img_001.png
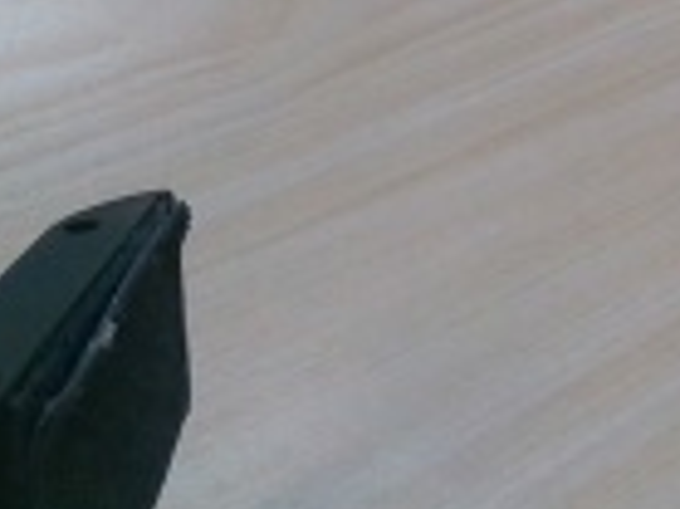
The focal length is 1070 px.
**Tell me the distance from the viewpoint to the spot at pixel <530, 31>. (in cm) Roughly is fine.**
22 centimetres.

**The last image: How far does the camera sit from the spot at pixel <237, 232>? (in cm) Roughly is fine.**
18 centimetres.

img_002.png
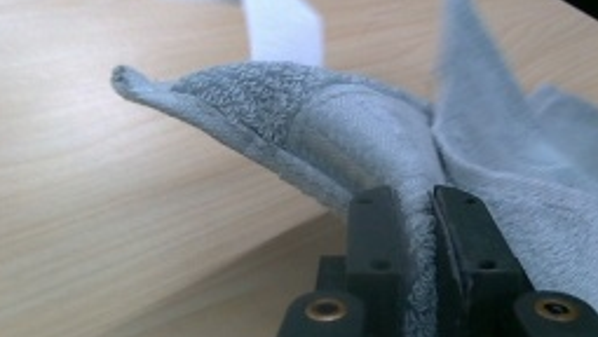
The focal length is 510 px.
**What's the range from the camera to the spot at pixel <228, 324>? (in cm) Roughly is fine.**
19 centimetres.

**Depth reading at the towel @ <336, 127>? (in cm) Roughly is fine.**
16 centimetres.

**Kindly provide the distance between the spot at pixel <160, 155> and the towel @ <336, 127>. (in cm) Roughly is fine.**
11 centimetres.

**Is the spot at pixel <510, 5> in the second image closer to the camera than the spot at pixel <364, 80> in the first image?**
No.

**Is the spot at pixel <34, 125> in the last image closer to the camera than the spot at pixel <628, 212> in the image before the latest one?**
No.

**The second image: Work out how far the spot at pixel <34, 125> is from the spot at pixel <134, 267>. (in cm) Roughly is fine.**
9 centimetres.

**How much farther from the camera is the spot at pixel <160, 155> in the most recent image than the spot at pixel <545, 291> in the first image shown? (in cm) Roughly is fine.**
7 centimetres.

